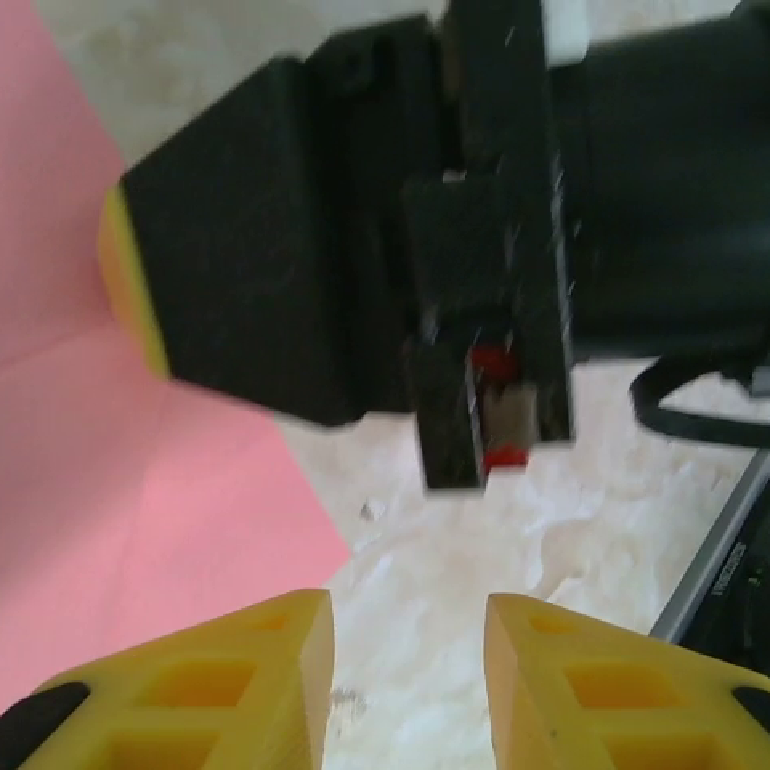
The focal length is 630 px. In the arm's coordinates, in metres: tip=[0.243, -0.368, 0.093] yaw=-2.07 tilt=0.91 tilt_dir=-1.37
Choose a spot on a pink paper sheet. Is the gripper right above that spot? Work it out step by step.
Pink paper sheet: at (97, 506)
Spot straight below the gripper: (178, 551)
Error right in the picture ≈ -0.018 m
Error up in the picture ≈ 0.012 m
Picture right, in the arm's axes = (cos(yaw), sin(yaw)) = (cos(-2.07), sin(-2.07)) = (-0.479, -0.878)
Picture up, in the arm's axes = (-sin(yaw), cos(yaw)) = (0.878, -0.479)
Move = error right × picture right + error up × picture up = -0.018 × (-0.479, -0.878) + 0.012 × (0.878, -0.479) = (0.019, 0.010) m
Goal = tip + move = (0.243, -0.368) + (0.019, 0.010) = (0.262, -0.358) m
Distance to move = √(0.019² + 0.010²) = 0.021 m
Lined up (within 0.02 m)? 0.021 ≥ 0.02, so no
